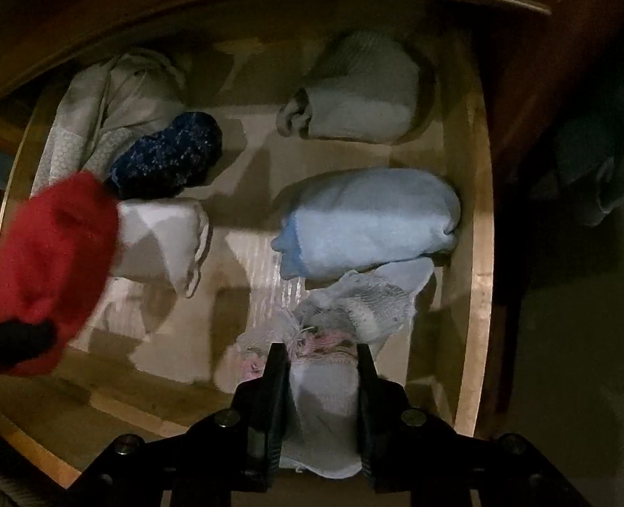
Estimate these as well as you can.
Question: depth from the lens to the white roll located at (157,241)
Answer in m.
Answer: 0.190 m

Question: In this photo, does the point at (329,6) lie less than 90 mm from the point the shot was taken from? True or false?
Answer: false

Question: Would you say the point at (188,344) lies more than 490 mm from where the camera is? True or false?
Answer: false

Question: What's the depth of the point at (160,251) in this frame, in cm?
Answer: 19.1 cm

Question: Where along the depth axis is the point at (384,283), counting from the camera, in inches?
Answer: 5.9 in

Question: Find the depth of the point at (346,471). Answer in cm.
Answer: 8.4 cm

